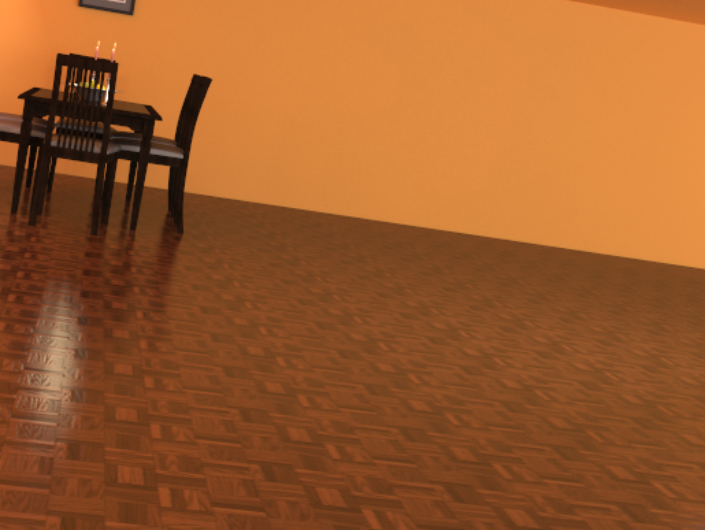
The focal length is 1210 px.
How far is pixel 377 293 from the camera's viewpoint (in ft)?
17.4

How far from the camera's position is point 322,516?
8.04 feet

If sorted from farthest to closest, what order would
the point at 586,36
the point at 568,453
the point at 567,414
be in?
the point at 586,36
the point at 567,414
the point at 568,453

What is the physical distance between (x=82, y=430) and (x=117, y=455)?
0.16 m

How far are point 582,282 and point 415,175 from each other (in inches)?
73.4

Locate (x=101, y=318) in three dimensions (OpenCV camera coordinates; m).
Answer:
(-0.80, 0.17, 3.86)

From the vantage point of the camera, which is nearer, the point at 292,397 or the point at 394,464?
the point at 394,464

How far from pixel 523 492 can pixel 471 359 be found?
4.64 feet

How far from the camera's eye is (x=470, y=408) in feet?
11.7

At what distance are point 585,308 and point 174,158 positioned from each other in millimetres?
2147

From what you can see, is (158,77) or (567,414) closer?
(567,414)

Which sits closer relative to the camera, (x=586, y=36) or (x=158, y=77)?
(x=158, y=77)

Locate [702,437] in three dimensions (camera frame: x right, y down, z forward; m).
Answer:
(1.04, 0.51, 3.72)

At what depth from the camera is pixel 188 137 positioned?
6058mm

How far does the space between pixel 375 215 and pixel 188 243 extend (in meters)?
2.78

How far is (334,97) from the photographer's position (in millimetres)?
8218

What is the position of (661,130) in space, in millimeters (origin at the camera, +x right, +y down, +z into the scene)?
(2193, -959, 8733)

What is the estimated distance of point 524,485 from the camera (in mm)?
2910

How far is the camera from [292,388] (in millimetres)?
3417

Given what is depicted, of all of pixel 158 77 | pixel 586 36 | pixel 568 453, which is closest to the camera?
pixel 568 453

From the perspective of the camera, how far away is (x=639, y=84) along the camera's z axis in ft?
28.4

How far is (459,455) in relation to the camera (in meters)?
3.06

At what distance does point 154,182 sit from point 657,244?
363cm
